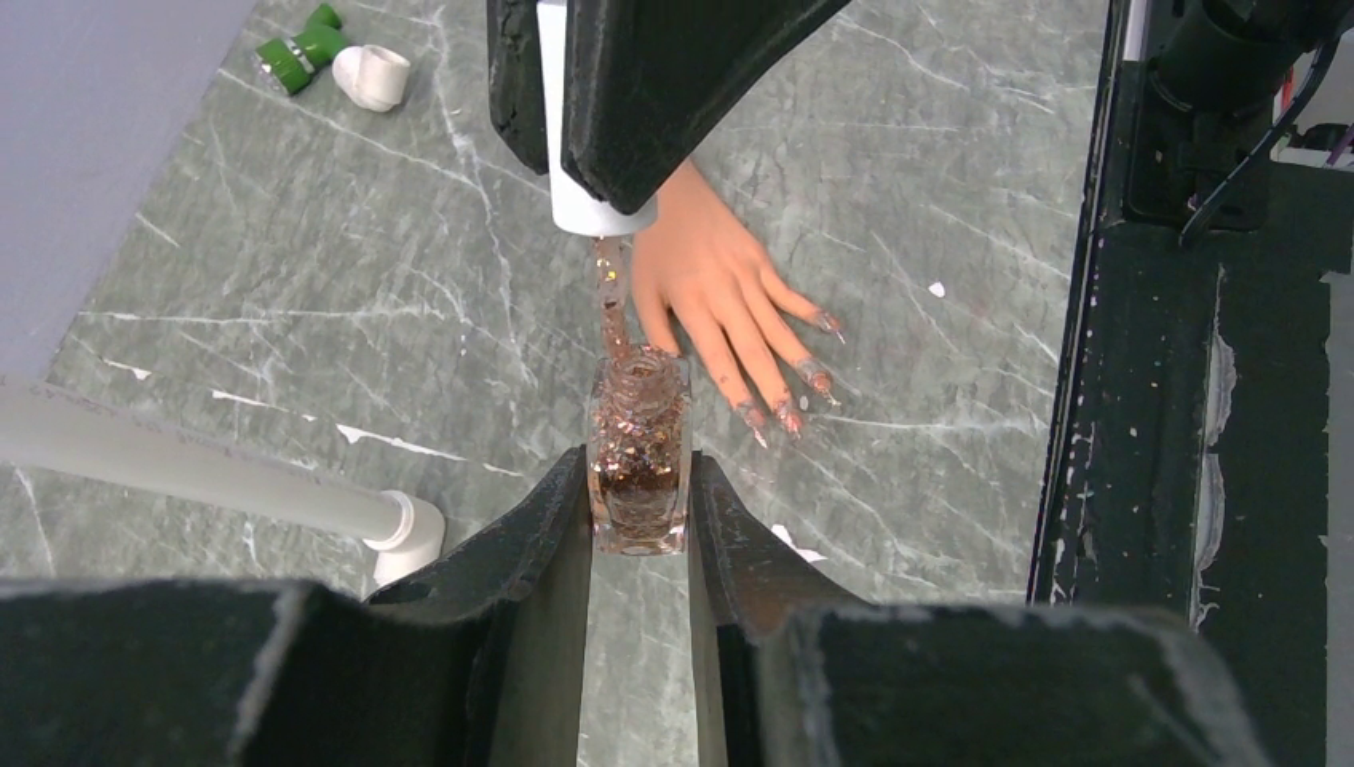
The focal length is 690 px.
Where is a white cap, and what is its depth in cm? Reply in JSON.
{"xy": [585, 216], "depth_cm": 9.9}
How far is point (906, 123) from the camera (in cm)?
45.7
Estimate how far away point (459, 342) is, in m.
0.466
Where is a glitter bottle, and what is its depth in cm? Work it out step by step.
Location: (641, 384)
Edge pixels: (639, 345), (639, 555)
Size in the image = 555 - 345 = 210 px
Real size ≈ 4.4 cm
Depth = focal length * real size / size in the image = 690 * 4.4 / 210 = 14.5 cm
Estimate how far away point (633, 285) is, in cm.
43.1
